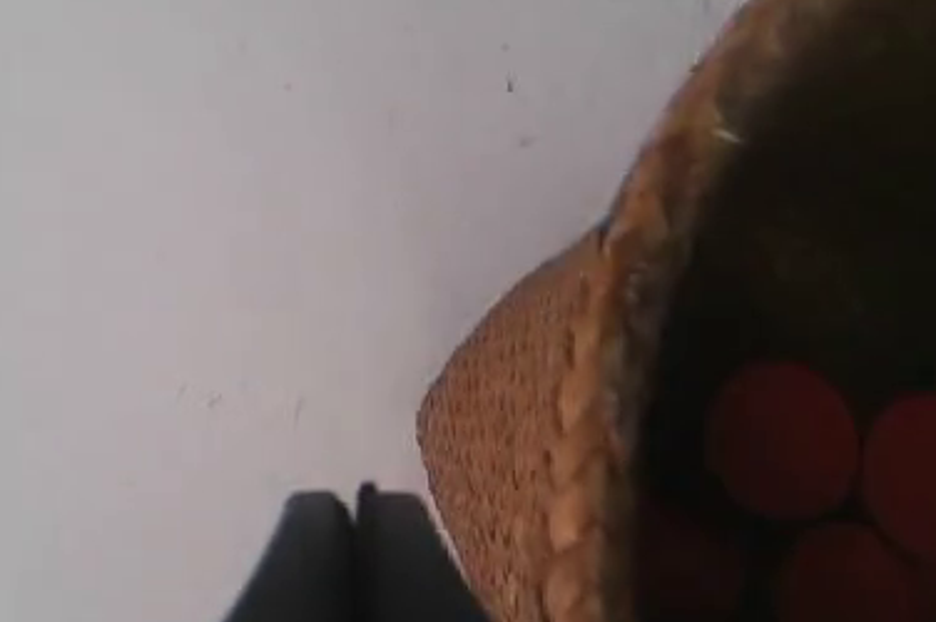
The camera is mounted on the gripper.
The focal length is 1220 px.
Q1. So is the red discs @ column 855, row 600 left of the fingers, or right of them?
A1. I'd say right.

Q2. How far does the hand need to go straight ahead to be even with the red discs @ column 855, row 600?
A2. Roughly 21 centimeters ahead of the tips.

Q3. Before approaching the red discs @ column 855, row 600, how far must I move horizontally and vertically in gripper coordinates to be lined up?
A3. Shift 15 centimeters right and 15 centimeters down.

